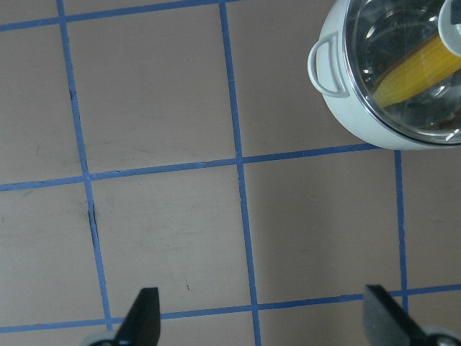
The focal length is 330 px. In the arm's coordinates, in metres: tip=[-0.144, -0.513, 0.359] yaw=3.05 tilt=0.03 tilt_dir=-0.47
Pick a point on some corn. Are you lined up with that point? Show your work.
Corn: pixel (431, 63)
Spot straight below the gripper: (247, 189)
Error right in the picture ≈ 0.223 m
Error up in the picture ≈ 0.167 m
Picture right, in the arm's axes = (cos(yaw), sin(yaw)) = (cos(3.05), sin(3.05)) = (-0.996, 0.091)
Picture up, in the arm's axes = (-sin(yaw), cos(yaw)) = (-0.091, -0.996)
Move = error right × picture right + error up × picture up = 0.223 × (-0.996, 0.091) + 0.167 × (-0.091, -0.996) = (-0.237, -0.146) m
Target = tip + move = (-0.144, -0.513) + (-0.237, -0.146) = (-0.381, -0.659) m
Length of the move = √((-0.237)² + (-0.146)²) = 0.278 m
Lined up (within 0.02 m)? 0.278 ≥ 0.02, so no
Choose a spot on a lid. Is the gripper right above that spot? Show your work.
Lid: pixel (404, 71)
Spot straight below the gripper: (247, 189)
Error right in the picture ≈ 0.194 m
Error up in the picture ≈ 0.158 m
Picture right, in the arm's axes = (cos(yaw), sin(yaw)) = (cos(3.05), sin(3.05)) = (-0.996, 0.091)
Picture up, in the arm's axes = (-sin(yaw), cos(yaw)) = (-0.091, -0.996)
Move = error right × picture right + error up × picture up = 0.194 × (-0.996, 0.091) + 0.158 × (-0.091, -0.996) = (-0.208, -0.140) m
Target = tip + move = (-0.144, -0.513) + (-0.208, -0.140) = (-0.352, -0.653) m
Length of the move = √((-0.208)² + (-0.140)²) = 0.251 m
Lined up (within 0.02 m)? 0.251 ≥ 0.02, so no
